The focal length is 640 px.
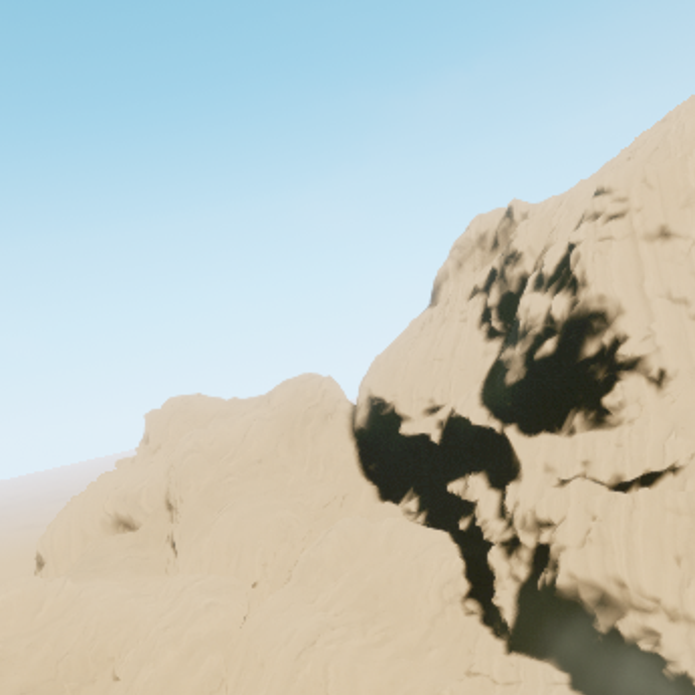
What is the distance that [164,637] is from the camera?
149 ft

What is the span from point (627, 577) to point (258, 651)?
985 inches

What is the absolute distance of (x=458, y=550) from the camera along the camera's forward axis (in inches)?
2123

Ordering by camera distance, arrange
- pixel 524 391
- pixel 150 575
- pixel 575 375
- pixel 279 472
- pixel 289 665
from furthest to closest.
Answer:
pixel 279 472, pixel 150 575, pixel 524 391, pixel 575 375, pixel 289 665

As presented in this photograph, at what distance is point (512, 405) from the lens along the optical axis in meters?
50.6

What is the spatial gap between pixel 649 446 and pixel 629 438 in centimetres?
137

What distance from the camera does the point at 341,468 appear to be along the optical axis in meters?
67.4

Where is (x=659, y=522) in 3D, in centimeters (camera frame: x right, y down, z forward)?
(1815, 1060, 4025)

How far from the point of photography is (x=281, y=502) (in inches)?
2435

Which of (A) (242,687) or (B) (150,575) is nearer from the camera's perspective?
(A) (242,687)

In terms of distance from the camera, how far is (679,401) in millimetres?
44707

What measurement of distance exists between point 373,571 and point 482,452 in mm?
13520

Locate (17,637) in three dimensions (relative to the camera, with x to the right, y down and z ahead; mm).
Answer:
(-25523, 22489, 45733)

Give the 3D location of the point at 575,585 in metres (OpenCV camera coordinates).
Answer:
(13.84, 14.98, 41.35)

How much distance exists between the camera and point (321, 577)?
5232cm

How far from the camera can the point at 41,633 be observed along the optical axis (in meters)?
46.4

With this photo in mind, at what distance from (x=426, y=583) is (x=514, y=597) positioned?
7808 mm

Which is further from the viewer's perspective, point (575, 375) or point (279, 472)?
point (279, 472)

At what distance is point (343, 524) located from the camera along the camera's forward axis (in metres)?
55.7

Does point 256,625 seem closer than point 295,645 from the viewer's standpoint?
No

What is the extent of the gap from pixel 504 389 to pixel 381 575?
17815mm

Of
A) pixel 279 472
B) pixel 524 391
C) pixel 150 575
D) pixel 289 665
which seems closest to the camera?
pixel 289 665

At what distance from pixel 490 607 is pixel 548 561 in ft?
27.7
